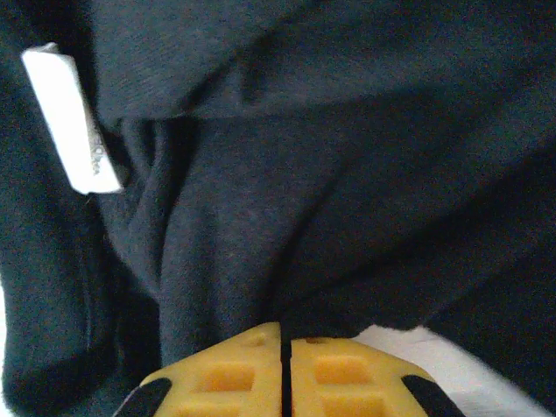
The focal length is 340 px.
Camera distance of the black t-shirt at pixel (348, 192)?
8.7 cm

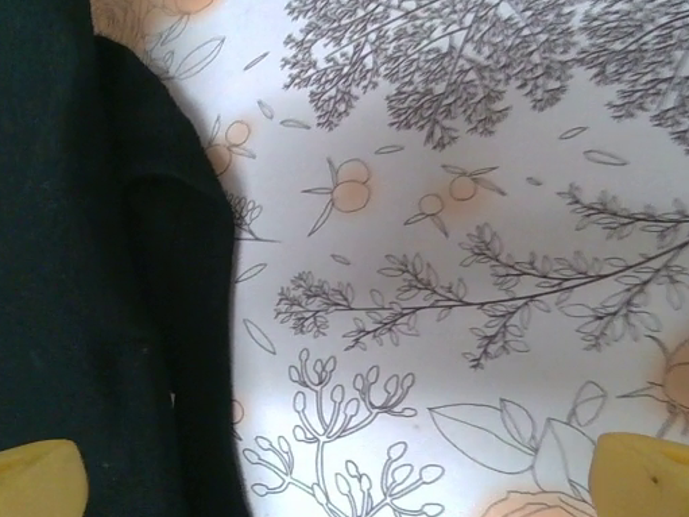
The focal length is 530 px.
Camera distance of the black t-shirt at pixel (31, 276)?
14.3 cm

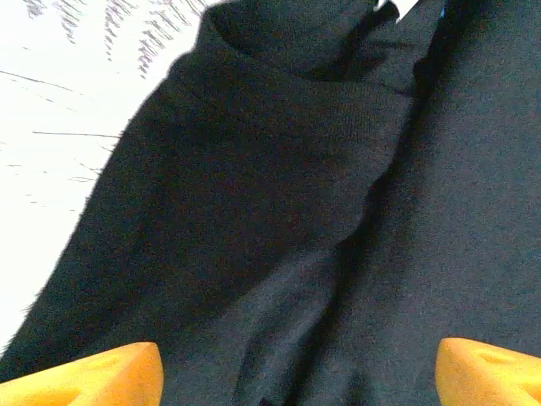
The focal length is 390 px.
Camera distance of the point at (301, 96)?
13.7 cm

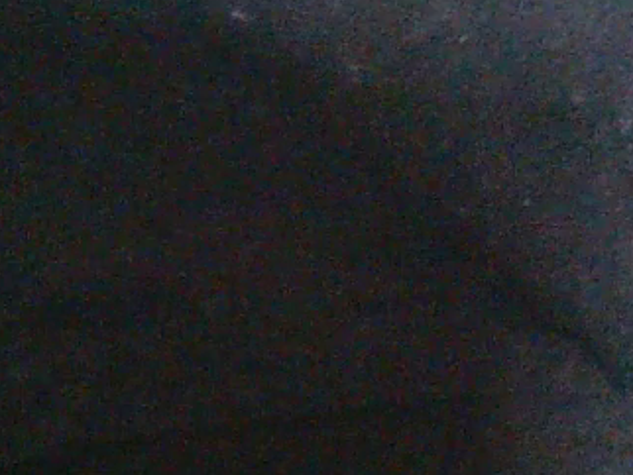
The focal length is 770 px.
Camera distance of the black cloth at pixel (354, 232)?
9.9 cm

